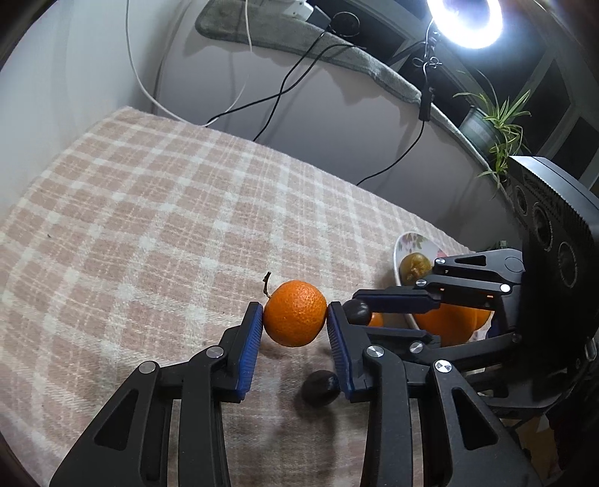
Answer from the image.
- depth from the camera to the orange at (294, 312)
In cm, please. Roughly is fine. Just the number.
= 11
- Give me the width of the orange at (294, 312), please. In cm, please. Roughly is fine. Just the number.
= 3
